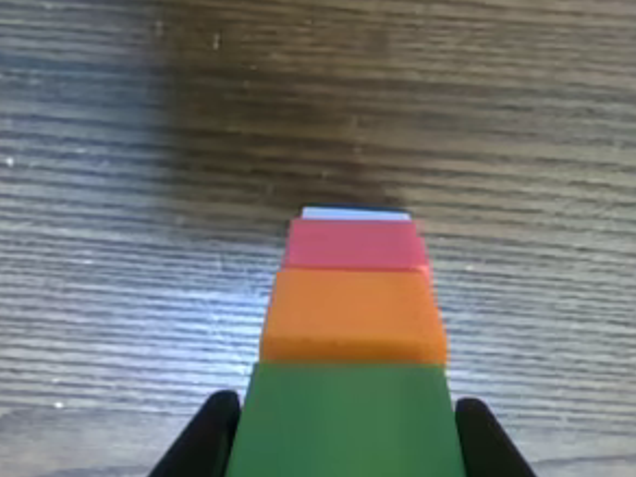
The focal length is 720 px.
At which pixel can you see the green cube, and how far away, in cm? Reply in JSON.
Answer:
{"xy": [345, 460], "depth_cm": 7.7}

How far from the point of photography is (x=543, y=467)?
0.193 meters

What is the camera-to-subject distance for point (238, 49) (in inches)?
6.32

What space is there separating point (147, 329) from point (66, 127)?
0.054 metres

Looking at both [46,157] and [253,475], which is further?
[46,157]

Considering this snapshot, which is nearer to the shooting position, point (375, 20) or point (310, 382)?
point (310, 382)

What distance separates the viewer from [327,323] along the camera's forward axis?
10.3 cm

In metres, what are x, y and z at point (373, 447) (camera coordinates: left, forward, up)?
(-0.006, 0.079, -0.023)

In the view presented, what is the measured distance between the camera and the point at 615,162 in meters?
0.167

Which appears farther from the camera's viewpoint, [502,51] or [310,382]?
[502,51]

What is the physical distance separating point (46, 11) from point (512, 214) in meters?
0.117

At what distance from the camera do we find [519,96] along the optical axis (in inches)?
6.39

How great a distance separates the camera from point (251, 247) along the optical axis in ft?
0.575

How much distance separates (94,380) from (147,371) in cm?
1.4

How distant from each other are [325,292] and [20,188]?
0.313 ft

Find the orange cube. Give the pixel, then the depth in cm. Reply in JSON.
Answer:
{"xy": [356, 319], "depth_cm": 10.4}

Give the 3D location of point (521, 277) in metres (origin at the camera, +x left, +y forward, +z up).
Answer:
(-0.051, 0.176, -0.010)

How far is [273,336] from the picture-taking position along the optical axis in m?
0.100

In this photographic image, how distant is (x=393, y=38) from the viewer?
0.159 meters
